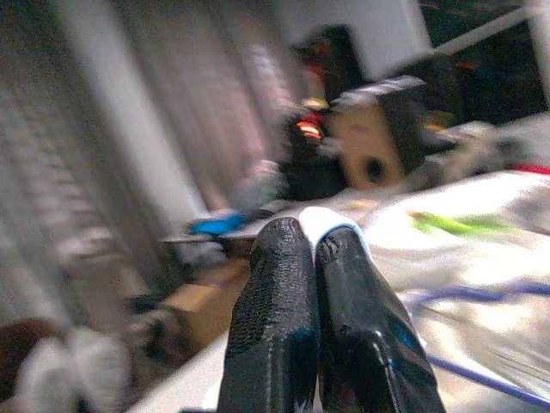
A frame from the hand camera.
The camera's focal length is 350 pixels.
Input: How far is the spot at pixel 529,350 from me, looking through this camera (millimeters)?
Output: around 337 mm
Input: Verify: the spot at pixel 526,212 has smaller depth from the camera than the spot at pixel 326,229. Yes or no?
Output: no
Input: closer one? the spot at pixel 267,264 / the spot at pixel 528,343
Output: the spot at pixel 267,264
